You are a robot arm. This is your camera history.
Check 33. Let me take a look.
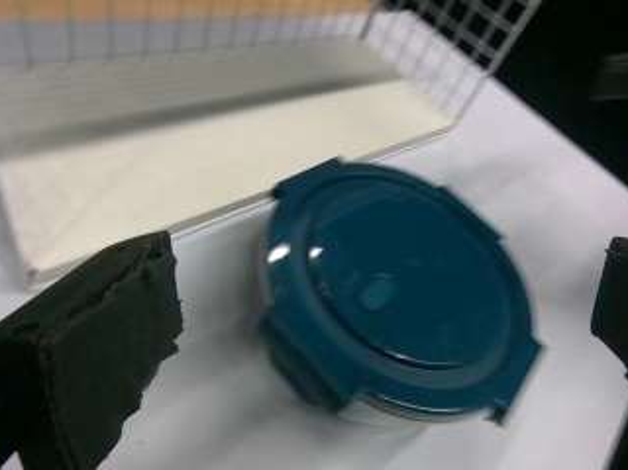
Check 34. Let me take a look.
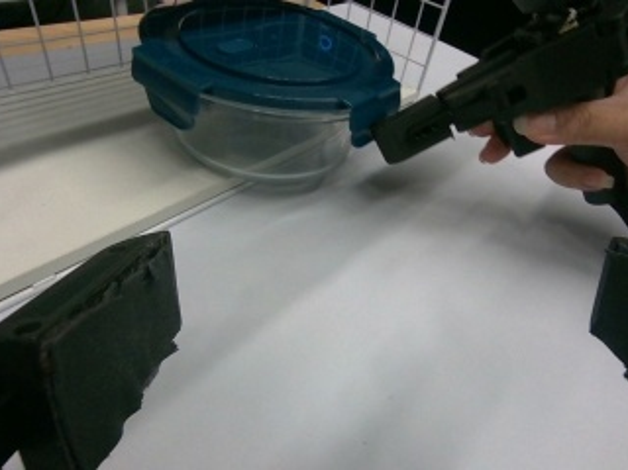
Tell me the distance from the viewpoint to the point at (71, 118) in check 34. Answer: 28.0 centimeters.
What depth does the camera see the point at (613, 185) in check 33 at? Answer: 50.3 centimeters.
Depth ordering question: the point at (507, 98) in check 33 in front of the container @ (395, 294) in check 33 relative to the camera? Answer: No.
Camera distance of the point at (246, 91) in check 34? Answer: 21.8 centimeters.
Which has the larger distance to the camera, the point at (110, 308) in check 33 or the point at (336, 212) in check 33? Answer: The point at (336, 212) in check 33.
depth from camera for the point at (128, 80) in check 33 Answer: 31.2 centimeters.
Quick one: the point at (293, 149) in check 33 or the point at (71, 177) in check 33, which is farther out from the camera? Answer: The point at (293, 149) in check 33.
